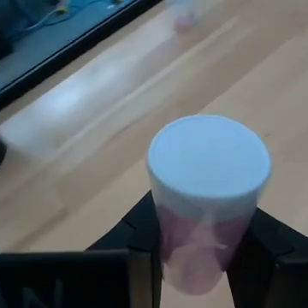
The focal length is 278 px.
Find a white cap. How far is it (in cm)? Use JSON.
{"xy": [208, 192], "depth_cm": 5.5}
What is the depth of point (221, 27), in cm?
37.8
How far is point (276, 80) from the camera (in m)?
0.29
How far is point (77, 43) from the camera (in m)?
0.43
